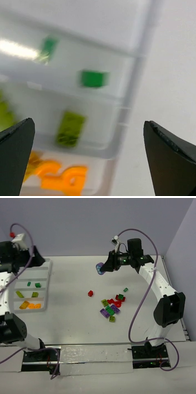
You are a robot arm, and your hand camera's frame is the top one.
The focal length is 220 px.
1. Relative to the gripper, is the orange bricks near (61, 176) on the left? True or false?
True.
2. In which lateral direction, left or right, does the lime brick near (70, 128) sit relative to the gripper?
left
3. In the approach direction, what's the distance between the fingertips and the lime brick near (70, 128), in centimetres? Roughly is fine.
8
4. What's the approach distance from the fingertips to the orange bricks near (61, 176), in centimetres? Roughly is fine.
4
